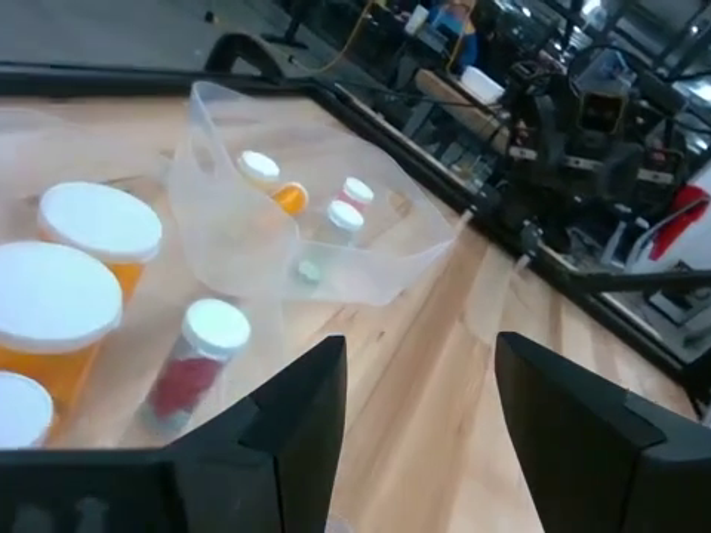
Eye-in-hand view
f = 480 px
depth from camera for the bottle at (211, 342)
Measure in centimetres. approximately 18.5 centimetres
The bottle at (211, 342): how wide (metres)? approximately 0.022 metres
